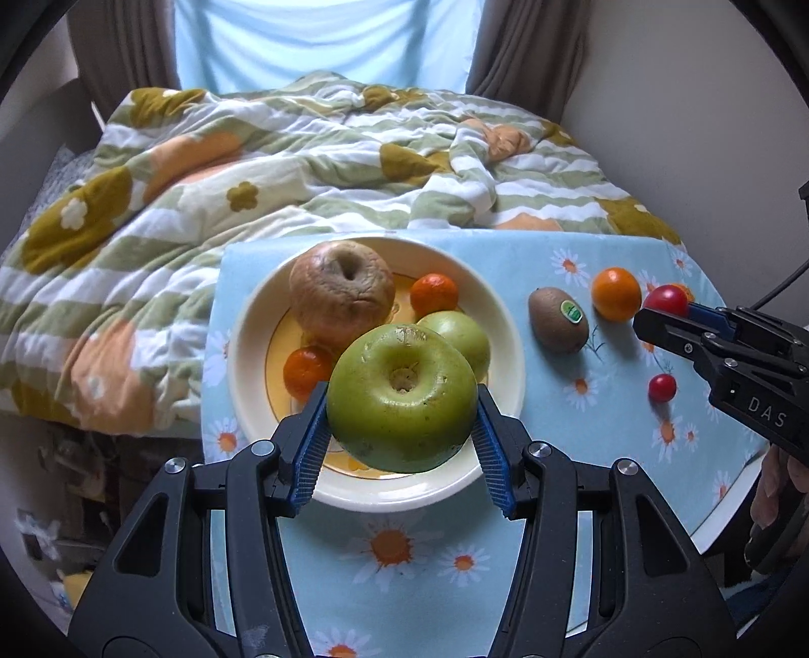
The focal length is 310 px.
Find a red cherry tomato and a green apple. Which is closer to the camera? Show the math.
Red cherry tomato: at (661, 384), depth ≈ 22.0 cm
Green apple: at (403, 392), depth ≈ 9.0 cm
Depths: 9.0 < 22.0
Closer to the camera: green apple
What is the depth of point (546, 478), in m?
0.06
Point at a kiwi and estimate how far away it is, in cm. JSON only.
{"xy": [560, 325], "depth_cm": 22.9}
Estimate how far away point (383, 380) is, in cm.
9.0
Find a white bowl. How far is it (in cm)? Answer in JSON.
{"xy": [411, 259], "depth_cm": 25.1}
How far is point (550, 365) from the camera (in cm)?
24.3
